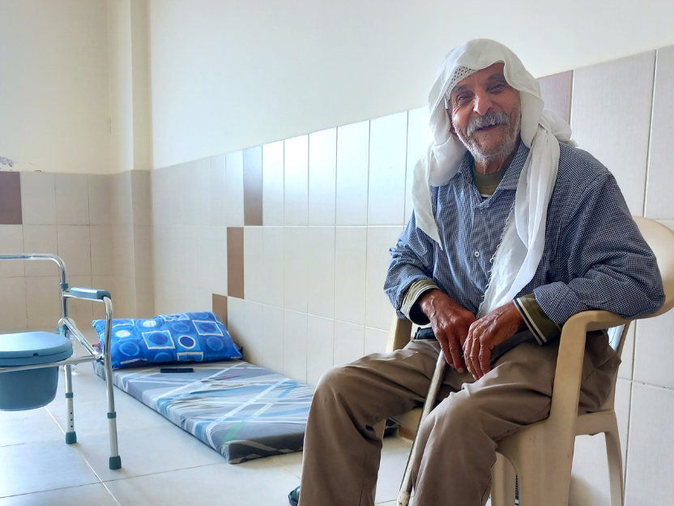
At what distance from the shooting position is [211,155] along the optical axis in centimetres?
353

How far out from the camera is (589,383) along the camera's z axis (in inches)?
48.3

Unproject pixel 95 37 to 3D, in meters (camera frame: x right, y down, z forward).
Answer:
(-1.84, -1.63, 4.61)

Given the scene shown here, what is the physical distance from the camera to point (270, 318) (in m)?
3.06

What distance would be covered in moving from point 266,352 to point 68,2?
3.18m

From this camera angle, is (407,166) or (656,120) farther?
(407,166)

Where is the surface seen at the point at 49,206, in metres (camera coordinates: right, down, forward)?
(-2.13, -0.35, 4.49)

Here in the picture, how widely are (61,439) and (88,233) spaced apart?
274cm

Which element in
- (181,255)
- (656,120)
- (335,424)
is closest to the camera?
(335,424)

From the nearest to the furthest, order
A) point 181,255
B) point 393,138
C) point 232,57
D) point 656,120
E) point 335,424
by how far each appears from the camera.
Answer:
point 335,424 → point 656,120 → point 393,138 → point 232,57 → point 181,255

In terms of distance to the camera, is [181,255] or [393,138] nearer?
[393,138]

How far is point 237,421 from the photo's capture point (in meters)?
2.25

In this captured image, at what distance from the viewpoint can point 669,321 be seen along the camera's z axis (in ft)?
4.98

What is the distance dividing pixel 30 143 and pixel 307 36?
8.89ft

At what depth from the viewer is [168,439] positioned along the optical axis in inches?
87.7

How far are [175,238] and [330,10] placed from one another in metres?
2.01

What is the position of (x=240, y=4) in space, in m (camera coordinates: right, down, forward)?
(-0.50, -1.29, 3.18)

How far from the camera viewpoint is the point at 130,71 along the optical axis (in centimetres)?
427

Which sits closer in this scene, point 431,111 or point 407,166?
point 431,111

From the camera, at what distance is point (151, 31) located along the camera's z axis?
13.8 feet

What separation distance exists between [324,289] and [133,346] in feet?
3.67

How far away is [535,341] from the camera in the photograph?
4.18 ft

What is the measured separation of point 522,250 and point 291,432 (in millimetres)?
1161
